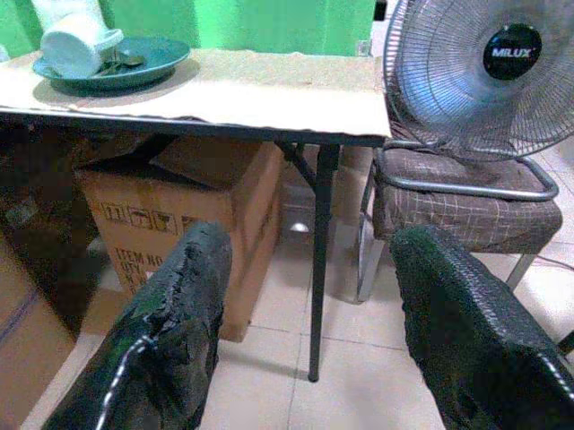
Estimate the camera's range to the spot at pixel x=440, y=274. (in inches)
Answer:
That's 2.9 in.
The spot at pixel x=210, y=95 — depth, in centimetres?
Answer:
I'd say 50.9 cm.
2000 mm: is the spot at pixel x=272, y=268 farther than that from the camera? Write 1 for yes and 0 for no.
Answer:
0
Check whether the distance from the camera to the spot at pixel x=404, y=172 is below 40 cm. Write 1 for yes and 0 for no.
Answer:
0
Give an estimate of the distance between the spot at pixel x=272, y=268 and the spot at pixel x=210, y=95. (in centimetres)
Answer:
Roughly 68.7 cm in a straight line.
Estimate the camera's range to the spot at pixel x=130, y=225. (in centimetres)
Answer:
About 74.9 cm from the camera.
